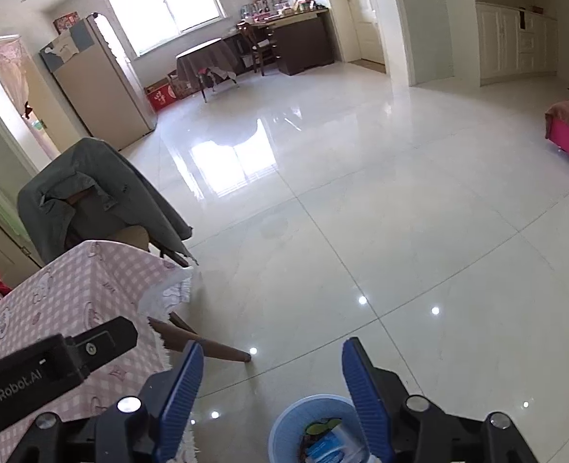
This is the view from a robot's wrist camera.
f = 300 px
Please tell me the depth of the spot at [389, 449] as seen from the camera. (Unit: centimetres)
6.0cm, roughly.
How far off is the spot at [289, 173] from whoever took this picture (centimetres)?
Somewhere near 171.3cm.
What's the distance between the spot at [74, 103] and the spot at [389, 449] (centimetres)?
Approximately 390.1cm.
need distance the spot at [398, 297] to the spot at [46, 123]
(Unit: centimetres)
They're about 337.6cm apart.
What's the camera's distance to the spot at [398, 297] (centimetres)?
It's 99.6cm away.
